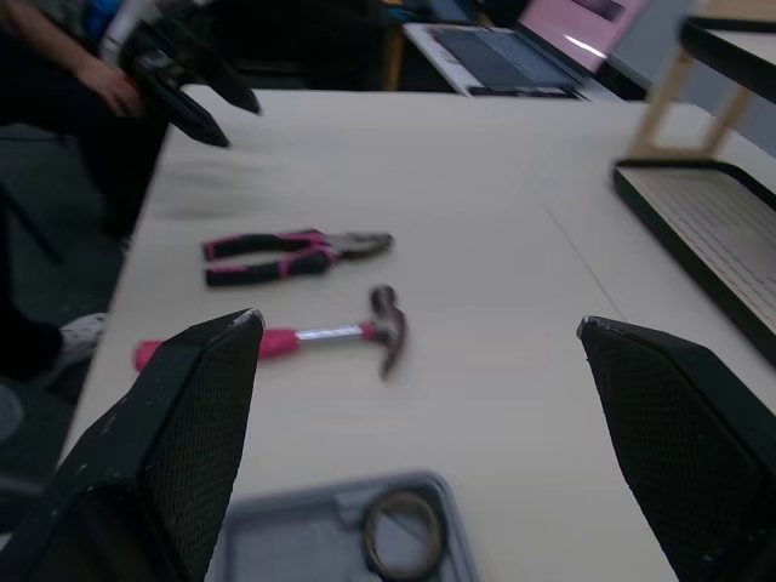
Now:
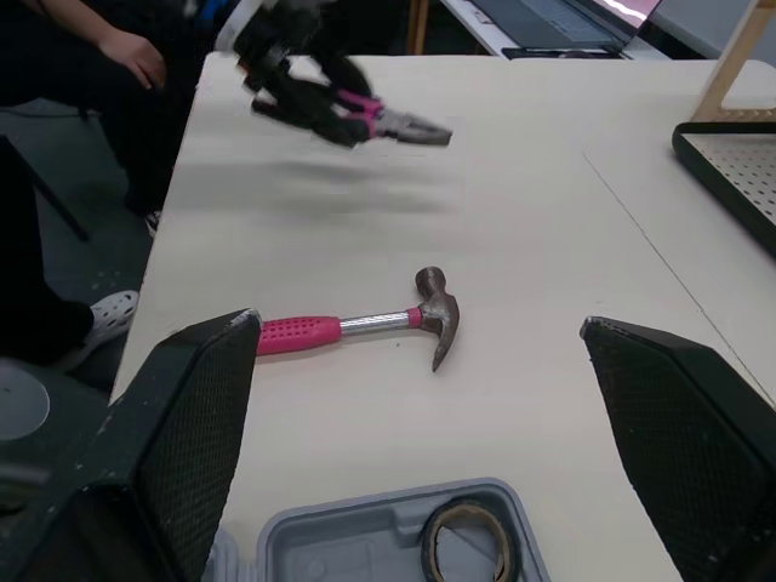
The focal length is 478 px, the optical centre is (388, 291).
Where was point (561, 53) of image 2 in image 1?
[521, 93]
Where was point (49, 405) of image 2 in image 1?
[21, 418]
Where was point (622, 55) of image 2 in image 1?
[577, 94]
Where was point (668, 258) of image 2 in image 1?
[600, 280]
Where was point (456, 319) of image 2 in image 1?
[404, 332]
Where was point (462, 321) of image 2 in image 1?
[411, 335]
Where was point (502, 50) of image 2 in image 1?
[467, 87]
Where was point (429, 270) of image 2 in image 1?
[381, 289]
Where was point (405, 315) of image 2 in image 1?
[358, 329]
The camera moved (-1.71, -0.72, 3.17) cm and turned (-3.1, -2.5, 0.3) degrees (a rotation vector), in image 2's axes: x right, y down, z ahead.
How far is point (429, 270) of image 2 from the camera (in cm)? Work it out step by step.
Match in image 1: (381, 289)
Lens distortion: small
Without the rotation = (381, 289) rotated by (3.1, 2.5, -0.3) degrees = (402, 263)
Shift in x = 402 - 429 = -27 px
Pixels from centre = 402 - 388 = 14 px
Depth = (focal length * move right - pixels from centre * move ahead) / shift = (478 * (-1.71) - 14 * 3.17) / (-27) = (-817.38 - 44.38) / (-27) = -861.76 / (-27) = 31.9 cm
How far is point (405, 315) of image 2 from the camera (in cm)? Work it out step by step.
Match in image 1: (358, 329)
Lens distortion: small
Without the rotation = (358, 329) rotated by (3.1, 2.5, -0.3) degrees = (379, 303)
Shift in x = 379 - 405 = -26 px
Pixels from centre = 379 - 388 = -9 px
Depth = (focal length * move right - pixels from centre * move ahead) / shift = (478 * (-1.71) - (-9) * 3.17) / (-26) = (-817.38 - (-28.53)) / (-26) = -788.85 / (-26) = 30.3 cm
